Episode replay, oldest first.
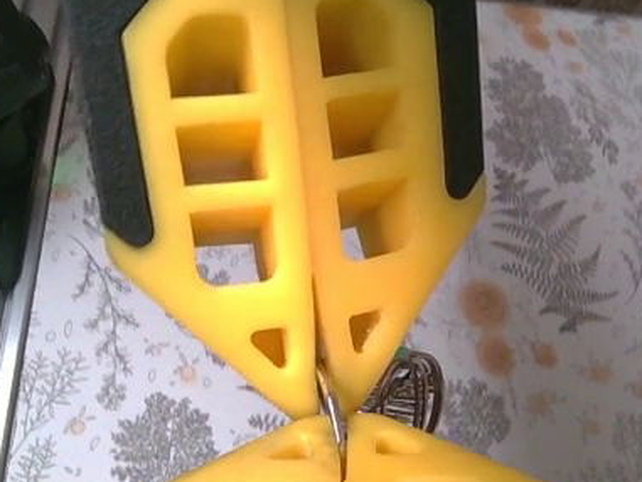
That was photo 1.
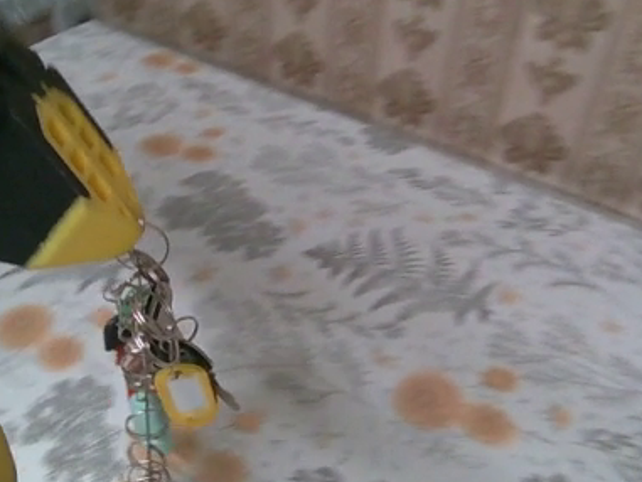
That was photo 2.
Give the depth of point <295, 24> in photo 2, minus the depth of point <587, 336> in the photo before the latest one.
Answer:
8.7 in.
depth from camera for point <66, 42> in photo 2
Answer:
31.7 in.
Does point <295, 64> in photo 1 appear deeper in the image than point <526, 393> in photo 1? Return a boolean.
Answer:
False
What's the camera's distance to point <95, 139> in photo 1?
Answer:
3.1 in.
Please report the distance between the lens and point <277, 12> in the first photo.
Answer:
3.1 in.
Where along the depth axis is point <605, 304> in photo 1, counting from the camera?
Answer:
20.6 in.
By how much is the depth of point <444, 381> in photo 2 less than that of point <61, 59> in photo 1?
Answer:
3.4 in.
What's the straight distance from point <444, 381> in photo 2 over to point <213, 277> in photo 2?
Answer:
7.6 in.
